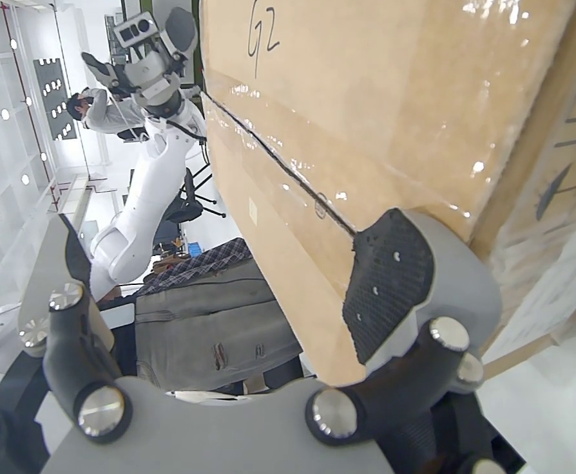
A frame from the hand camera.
Range to point (182,72) (mm)?
Roughly 386 mm from the viewpoint.
How far away does point (38,381) sit from the point where this was shot (mm)?
Roughly 70 mm.
How far from the camera would you say point (419,17) is (mm)?
That's 76 mm.
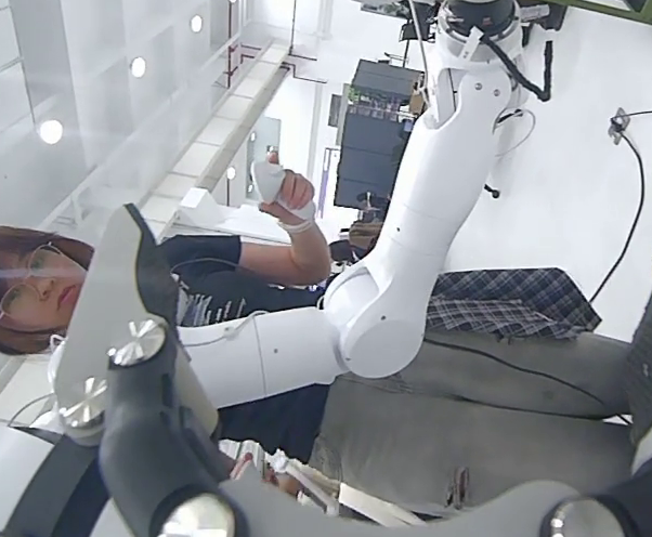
Range to point (286,13) (mm)?
Roughly 6212 mm from the viewpoint.
How far away does point (535,437) sit from the point where this was shot (mm)?
Roughly 791 mm.
How far from the camera would you say point (649,136) is (mm)?
That's 1559 mm.
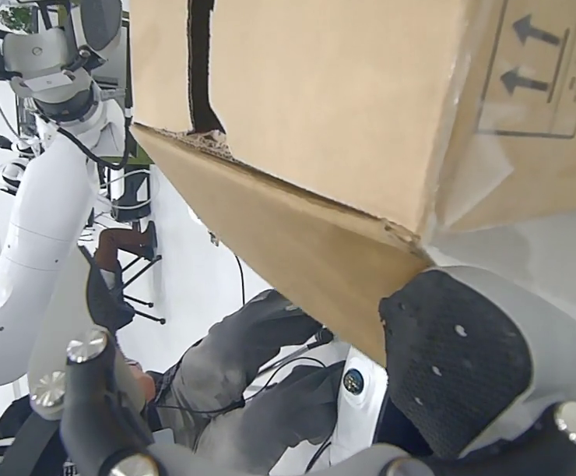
Range to point (73,219) (mm)?
Roughly 452 mm from the viewpoint.
How far away does point (518,332) sit from the point where this was shot (mm)?
Roughly 68 mm.
How far from the camera would you say point (419,399) is (mm)?
That's 82 mm.
